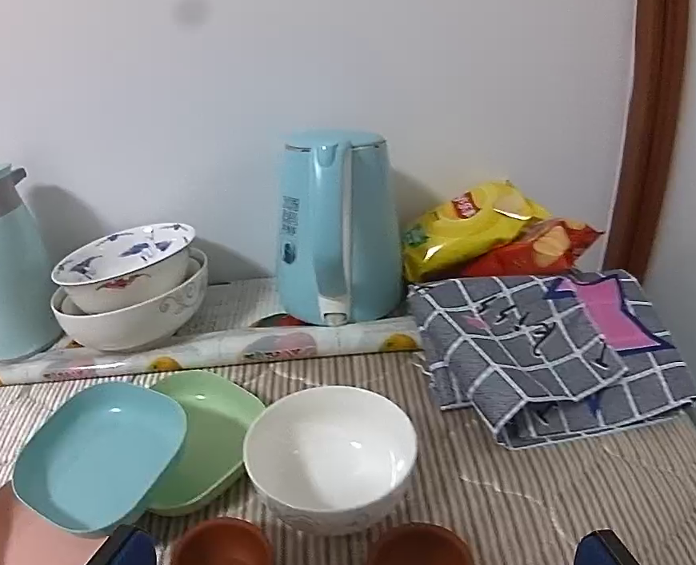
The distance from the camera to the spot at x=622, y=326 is 0.45 m.
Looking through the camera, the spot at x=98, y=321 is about 0.46 m away.
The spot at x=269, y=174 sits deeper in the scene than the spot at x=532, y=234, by 0.09 m.
